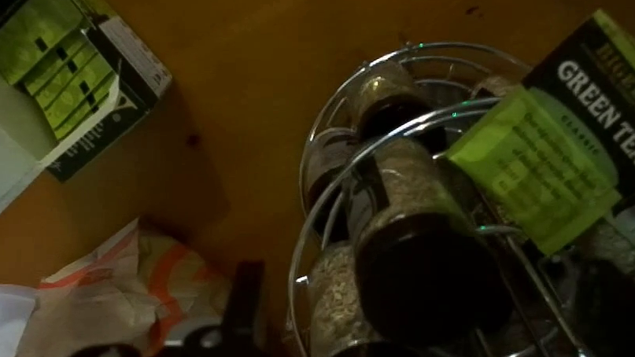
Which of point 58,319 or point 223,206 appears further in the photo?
point 223,206

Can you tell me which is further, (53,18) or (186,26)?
(186,26)

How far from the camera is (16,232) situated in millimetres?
432

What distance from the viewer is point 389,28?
37.8cm

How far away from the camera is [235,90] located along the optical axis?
1.287 ft

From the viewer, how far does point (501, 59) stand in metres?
0.384

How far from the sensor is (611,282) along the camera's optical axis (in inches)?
5.57

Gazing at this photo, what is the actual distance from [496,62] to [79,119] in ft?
0.868

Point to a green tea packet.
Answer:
[578,134]

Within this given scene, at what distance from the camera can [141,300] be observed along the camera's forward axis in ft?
1.121

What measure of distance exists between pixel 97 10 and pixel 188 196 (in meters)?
0.144

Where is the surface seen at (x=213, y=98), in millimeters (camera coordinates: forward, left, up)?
(394, 70, 54)

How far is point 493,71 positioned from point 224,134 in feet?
0.611

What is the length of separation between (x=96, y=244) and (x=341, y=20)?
245mm

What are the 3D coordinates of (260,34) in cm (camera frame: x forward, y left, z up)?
(37.8, 3.7, 9.3)

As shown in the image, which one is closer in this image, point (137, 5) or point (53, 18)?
point (53, 18)

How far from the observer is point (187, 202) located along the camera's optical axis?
424 mm

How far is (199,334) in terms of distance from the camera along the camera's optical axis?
0.113m
